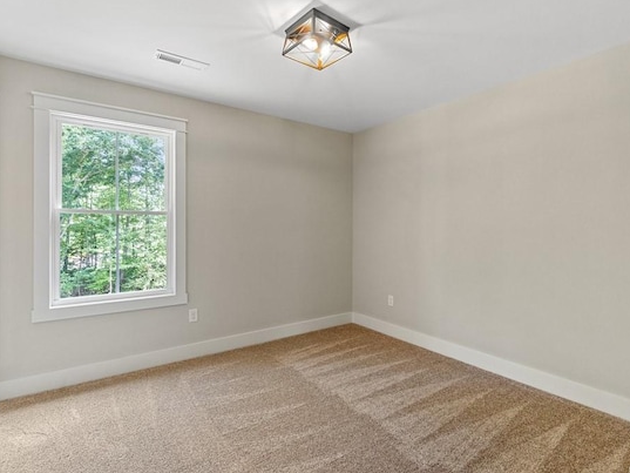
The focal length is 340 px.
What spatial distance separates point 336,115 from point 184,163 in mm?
1695

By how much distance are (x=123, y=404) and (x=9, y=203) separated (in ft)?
5.55

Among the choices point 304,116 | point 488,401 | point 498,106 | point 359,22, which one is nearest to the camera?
point 359,22

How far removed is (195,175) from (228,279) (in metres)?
1.10

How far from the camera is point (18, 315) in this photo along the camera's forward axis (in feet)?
8.65

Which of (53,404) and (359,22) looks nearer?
(359,22)

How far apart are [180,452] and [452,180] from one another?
3.09 m

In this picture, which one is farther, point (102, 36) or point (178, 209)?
point (178, 209)

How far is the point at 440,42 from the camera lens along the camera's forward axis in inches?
89.9

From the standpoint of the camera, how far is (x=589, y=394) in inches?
94.4

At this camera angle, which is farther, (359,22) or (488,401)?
(488,401)

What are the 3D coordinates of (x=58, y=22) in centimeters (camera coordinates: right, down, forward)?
(-158, -132, 217)

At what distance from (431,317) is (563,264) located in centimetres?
136

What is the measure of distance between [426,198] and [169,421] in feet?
9.79

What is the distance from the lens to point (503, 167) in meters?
2.92

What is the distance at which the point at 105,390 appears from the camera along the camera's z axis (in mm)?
2729

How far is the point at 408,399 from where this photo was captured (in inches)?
99.9

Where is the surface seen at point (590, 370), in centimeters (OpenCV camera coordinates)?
(199, 96, 240)

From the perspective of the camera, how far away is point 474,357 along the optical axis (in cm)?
313

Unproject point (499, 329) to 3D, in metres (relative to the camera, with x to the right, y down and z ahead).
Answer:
(1.63, 0.82, 2.96)

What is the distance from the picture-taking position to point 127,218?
314 centimetres

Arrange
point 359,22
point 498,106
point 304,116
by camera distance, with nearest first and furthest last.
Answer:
point 359,22
point 498,106
point 304,116

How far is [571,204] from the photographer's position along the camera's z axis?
8.18 ft
